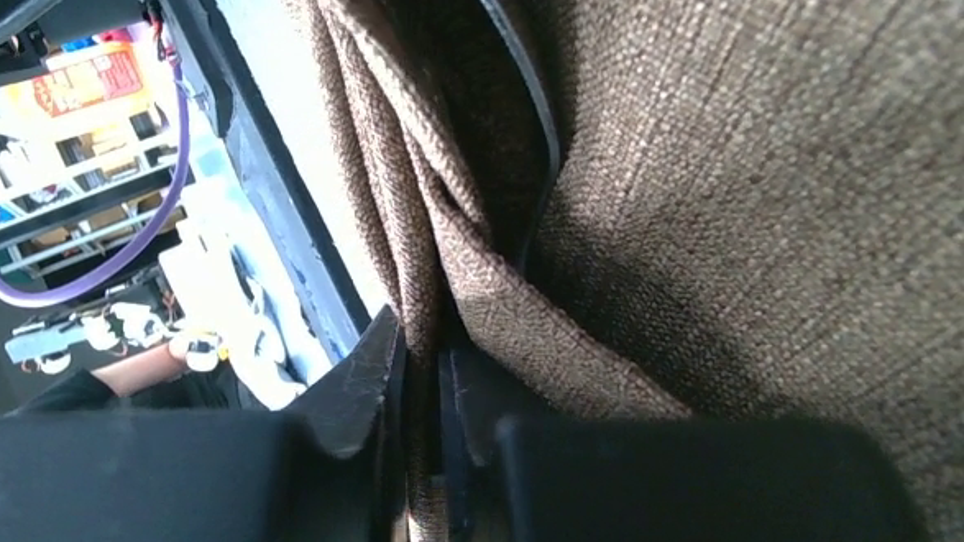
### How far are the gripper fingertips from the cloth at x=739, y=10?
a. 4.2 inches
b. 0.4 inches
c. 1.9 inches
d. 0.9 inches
a

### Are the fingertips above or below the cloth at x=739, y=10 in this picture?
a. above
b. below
b

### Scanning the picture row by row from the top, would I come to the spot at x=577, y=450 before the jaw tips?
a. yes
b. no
b

